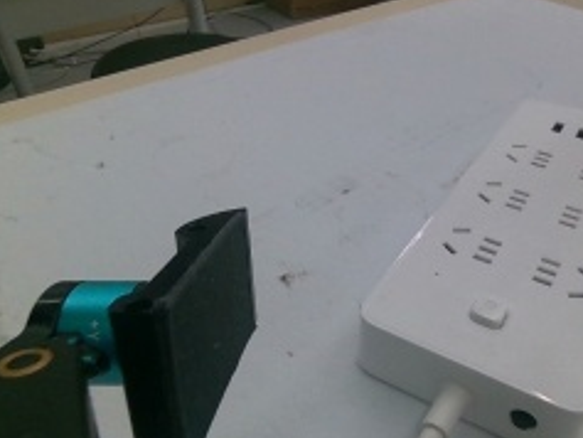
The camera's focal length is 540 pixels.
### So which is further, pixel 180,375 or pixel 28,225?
Pixel 28,225.

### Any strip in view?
Yep.

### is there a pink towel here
Nope.

